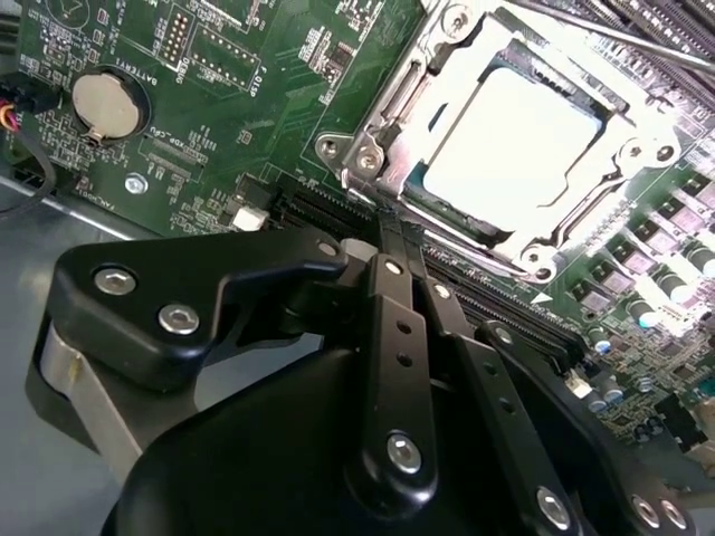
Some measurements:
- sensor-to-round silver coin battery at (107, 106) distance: 0.14 m
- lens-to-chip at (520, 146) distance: 0.13 m
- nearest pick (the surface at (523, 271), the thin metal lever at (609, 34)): the thin metal lever at (609, 34)
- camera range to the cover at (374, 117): 0.13 m
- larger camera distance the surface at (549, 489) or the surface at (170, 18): the surface at (170, 18)
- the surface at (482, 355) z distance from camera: 0.10 m
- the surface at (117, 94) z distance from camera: 0.13 m
